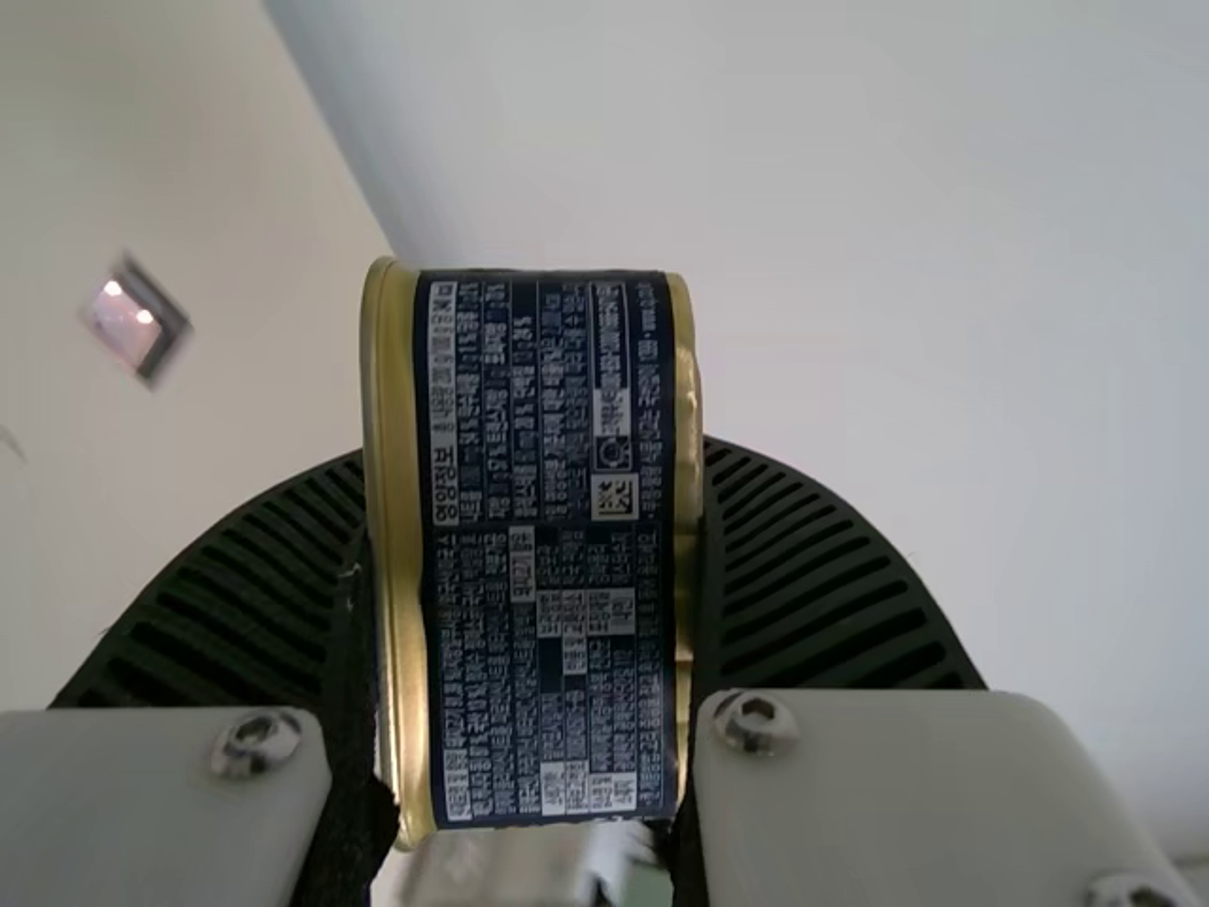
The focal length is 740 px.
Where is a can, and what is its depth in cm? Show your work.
Pixel: (535, 463)
Edge pixels: (525, 273), (551, 820)
Size in pixels = sqrt((551 - 525)**2 + (820 - 273)**2) = 548 px
Real size ~ 8.0 cm
Depth = focal length * real size / size in pixels = 740 * 8.0 / 548 = 10.8 cm
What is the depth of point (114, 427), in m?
0.429
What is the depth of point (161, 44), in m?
0.416
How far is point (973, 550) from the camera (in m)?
0.943
